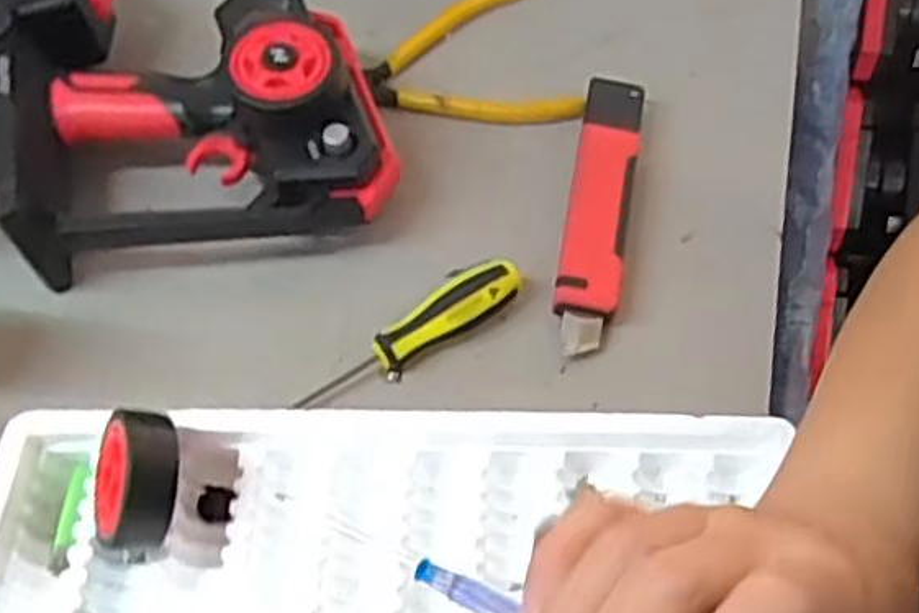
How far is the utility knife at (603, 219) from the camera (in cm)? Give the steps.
Opposite edges: (614, 79), (580, 359)
Physical span across the line of sight ≈ 14.8 cm
Span in the image = √((614 − 580)² + (359 − 79)²) = 282 px
Focal length ≈ 1000 px
Distance from the camera = focal length × physical span / span in the image = 1000 × 14.8 / 282 = 52.5 cm
